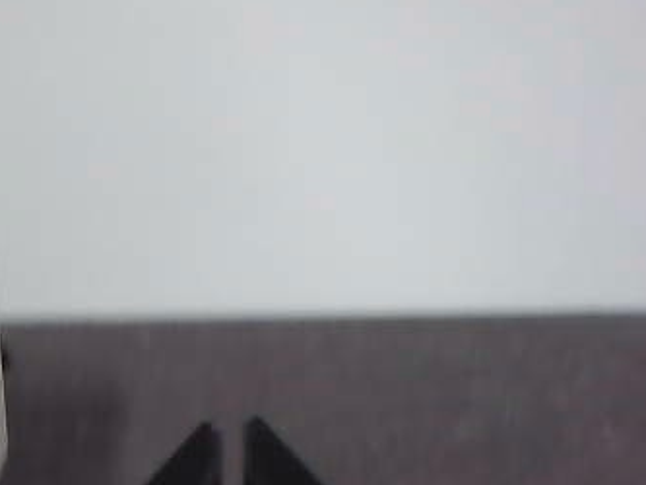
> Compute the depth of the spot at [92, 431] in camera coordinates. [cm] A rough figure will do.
~58 cm
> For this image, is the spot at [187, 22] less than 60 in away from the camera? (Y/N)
Y
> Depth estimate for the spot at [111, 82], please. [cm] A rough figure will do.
~69 cm
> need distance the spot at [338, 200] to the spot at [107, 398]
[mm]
~260 mm
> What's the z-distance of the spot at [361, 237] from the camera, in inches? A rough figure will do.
~30 in
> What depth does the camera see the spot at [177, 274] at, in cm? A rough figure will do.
~75 cm
